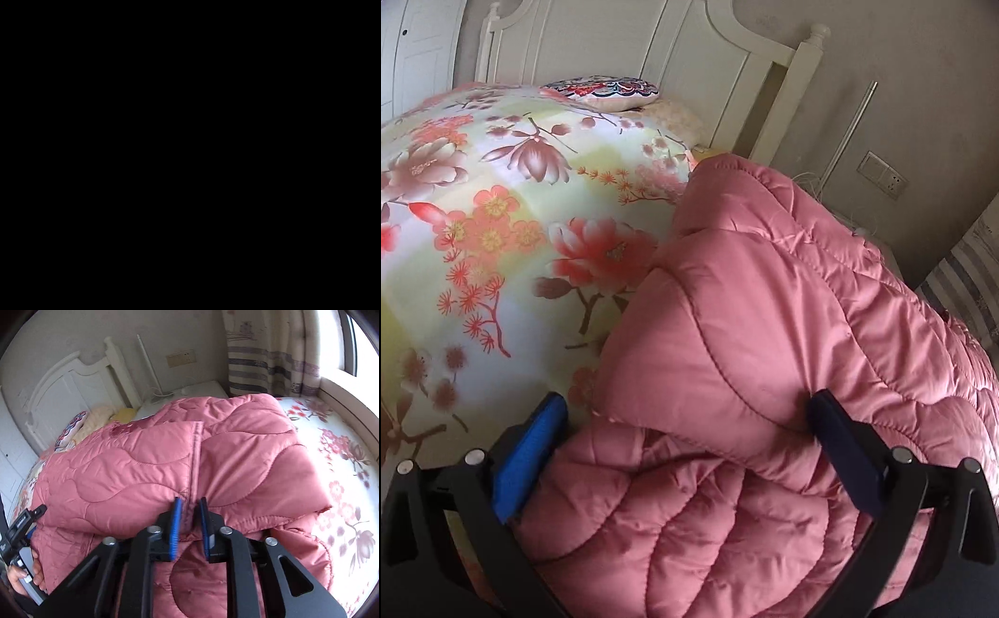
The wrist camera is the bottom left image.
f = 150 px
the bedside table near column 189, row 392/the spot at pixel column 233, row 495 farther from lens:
the bedside table near column 189, row 392
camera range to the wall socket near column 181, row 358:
29 in
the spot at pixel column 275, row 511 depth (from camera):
4 in
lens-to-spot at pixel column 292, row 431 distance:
5 in
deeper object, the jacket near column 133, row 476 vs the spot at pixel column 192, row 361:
the spot at pixel column 192, row 361
